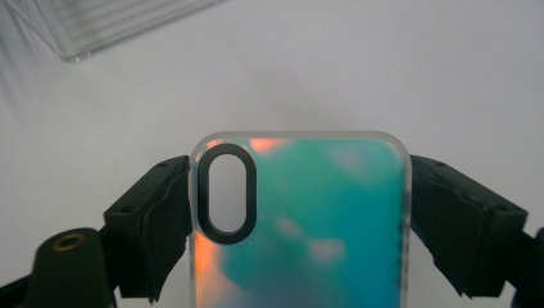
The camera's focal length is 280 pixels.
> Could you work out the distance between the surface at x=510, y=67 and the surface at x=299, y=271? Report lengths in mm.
Somewhere around 222mm.
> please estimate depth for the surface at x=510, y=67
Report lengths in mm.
201mm or so.
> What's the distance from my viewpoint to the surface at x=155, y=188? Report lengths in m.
Depth: 0.072m.
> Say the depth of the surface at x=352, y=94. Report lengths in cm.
Roughly 18.5cm from the viewpoint.
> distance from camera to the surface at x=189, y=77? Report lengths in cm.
Maybe 18.3cm.
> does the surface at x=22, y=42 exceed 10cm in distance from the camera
Yes.
